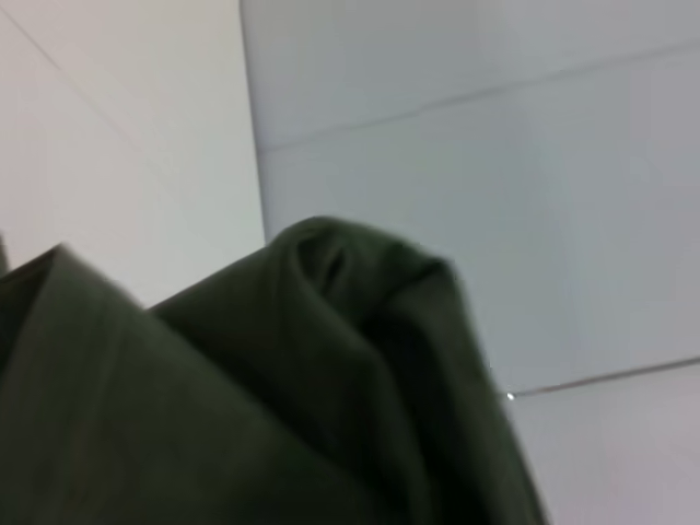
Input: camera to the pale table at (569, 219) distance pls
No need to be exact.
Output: Close to 729 millimeters.
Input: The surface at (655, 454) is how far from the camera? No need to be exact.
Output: Roughly 651 millimeters from the viewpoint.
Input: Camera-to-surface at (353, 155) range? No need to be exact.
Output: 808 millimeters from the camera.
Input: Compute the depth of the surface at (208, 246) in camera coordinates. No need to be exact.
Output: 579 millimeters.
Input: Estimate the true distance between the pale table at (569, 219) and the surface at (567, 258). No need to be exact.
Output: Looks like 45 millimeters.
